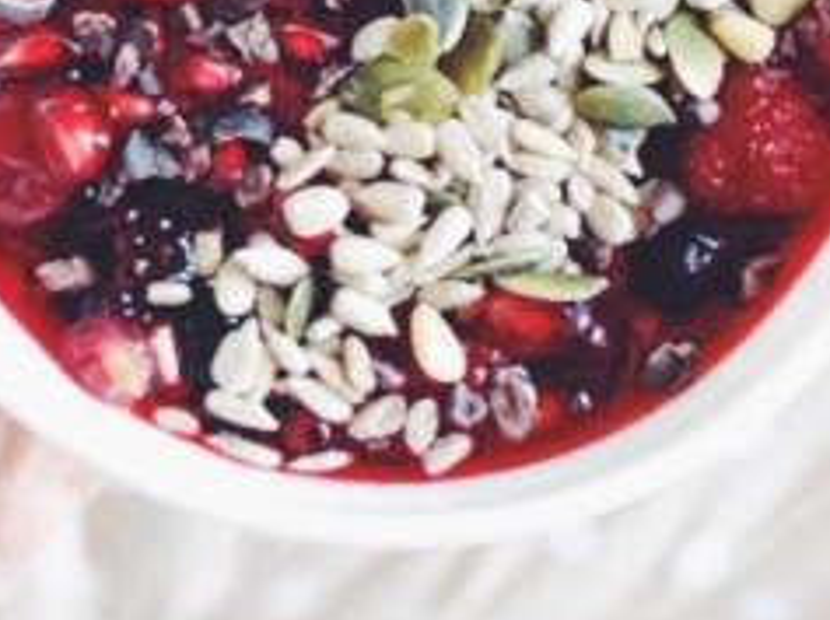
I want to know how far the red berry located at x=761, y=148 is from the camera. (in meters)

Its depth is about 0.403m.

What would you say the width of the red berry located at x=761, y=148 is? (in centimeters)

Just about 1.9cm.

